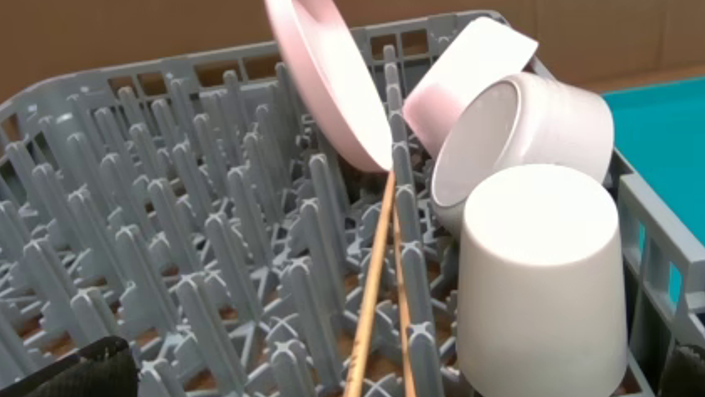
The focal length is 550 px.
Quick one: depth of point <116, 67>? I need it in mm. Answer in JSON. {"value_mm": 586}
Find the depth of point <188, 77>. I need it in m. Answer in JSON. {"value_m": 0.59}
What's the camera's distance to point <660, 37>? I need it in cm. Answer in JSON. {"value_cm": 57}
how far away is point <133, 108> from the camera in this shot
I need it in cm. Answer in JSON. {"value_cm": 59}
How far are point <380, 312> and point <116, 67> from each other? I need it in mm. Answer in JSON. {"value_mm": 435}
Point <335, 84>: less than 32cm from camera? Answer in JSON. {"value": false}
